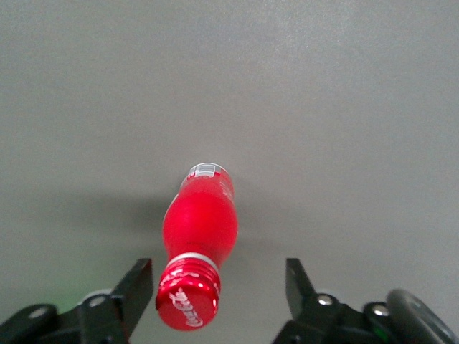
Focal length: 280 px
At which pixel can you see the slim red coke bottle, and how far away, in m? (201, 223), 0.155 meters
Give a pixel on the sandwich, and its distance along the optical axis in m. Sandwich not visible
